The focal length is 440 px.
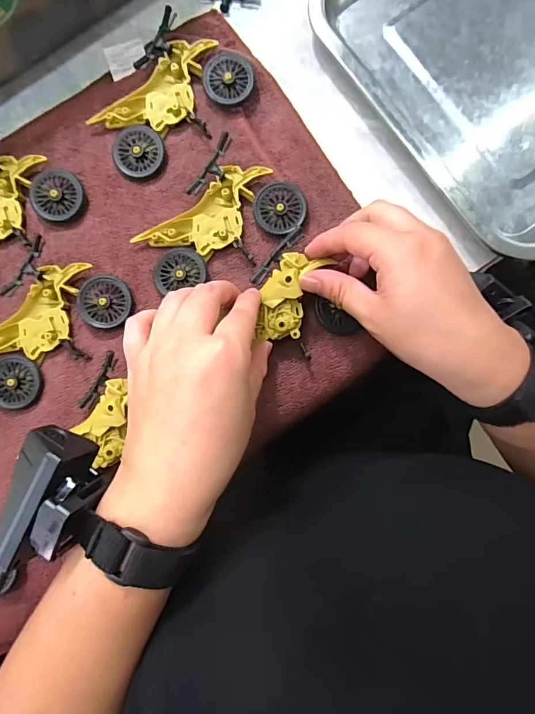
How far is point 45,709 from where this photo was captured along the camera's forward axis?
0.223 m

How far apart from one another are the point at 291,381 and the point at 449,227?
0.162 meters

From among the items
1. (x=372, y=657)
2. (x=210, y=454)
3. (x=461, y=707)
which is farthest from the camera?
(x=210, y=454)

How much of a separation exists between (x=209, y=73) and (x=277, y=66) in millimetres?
57

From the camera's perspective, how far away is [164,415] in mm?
221

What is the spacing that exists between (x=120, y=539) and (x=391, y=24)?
398 mm

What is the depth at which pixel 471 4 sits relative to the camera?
33.1 centimetres

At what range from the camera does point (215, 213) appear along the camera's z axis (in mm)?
313

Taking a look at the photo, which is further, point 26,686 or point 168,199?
point 168,199

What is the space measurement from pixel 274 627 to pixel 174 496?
0.246ft

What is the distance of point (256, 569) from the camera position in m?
0.227

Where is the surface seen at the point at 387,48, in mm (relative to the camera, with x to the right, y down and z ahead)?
(91, -233, 330)

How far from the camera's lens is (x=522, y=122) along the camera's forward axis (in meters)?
0.323

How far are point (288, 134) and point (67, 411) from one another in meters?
0.258

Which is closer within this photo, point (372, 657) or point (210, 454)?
point (372, 657)

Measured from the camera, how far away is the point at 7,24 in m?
0.303

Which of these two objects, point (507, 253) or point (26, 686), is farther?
point (507, 253)

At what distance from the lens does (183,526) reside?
0.216m

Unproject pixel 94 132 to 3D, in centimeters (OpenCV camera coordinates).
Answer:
(-12.9, -16.7, 32.5)

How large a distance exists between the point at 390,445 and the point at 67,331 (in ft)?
0.989

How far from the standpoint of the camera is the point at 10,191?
1.044ft

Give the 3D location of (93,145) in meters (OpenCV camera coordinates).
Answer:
(-0.130, -0.158, 0.326)

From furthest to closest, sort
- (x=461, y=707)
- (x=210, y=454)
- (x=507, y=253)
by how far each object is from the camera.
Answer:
(x=507, y=253) → (x=210, y=454) → (x=461, y=707)
